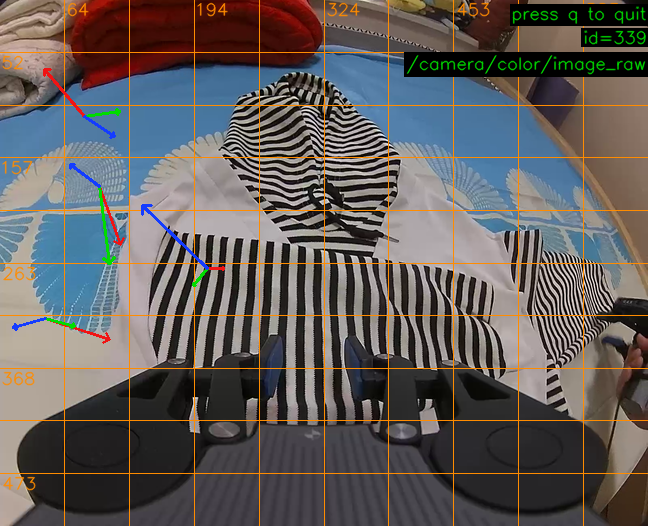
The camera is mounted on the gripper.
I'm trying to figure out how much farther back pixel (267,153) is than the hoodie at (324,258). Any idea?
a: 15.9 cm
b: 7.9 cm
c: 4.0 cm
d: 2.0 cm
b
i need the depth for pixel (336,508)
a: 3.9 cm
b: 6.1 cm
a
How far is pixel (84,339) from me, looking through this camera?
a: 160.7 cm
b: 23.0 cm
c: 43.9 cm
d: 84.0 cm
b
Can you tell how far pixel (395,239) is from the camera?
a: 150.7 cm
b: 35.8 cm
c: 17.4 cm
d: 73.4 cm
b
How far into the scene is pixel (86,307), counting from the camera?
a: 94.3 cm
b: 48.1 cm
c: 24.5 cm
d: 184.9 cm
c
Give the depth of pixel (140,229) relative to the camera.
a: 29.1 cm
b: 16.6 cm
a
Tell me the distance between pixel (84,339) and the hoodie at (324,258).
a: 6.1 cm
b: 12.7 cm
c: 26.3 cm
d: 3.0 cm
c
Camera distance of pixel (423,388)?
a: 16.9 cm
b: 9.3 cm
b
